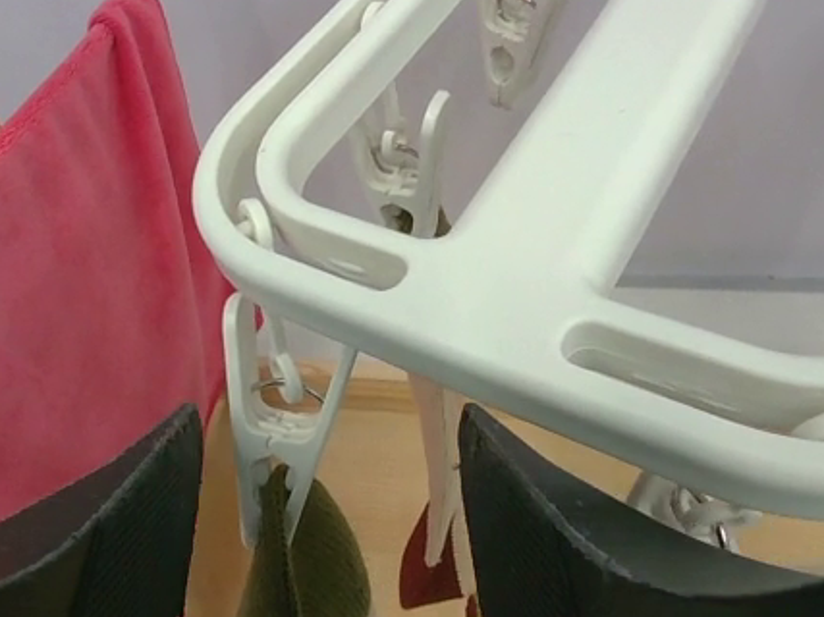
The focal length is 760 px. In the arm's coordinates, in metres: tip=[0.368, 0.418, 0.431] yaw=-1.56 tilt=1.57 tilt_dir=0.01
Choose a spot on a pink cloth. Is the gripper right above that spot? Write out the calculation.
Pink cloth: pixel (39, 319)
Spot straight below the gripper: (324, 417)
Gap right in the image ≈ -0.146 m
Gap up in the image ≈ 0.139 m
Image right, in the arm's axes = (cos(yaw), sin(yaw)) = (cos(-1.56), sin(-1.56)) = (0.011, -1.000)
Image up, in the arm's axes = (-sin(yaw), cos(yaw)) = (1.000, 0.011)
Move = gap right × image right + gap up × image up = -0.146 × (0.011, -1.000) + 0.139 × (1.000, 0.011) = (0.137, 0.148) m
Target = tip + move = (0.368, 0.418) + (0.137, 0.148) = (0.505, 0.566) m
Length of the move = √(0.137² + 0.148²) = 0.202 m
Lined up (within 0.02 m)? 0.202 ≥ 0.02, so no
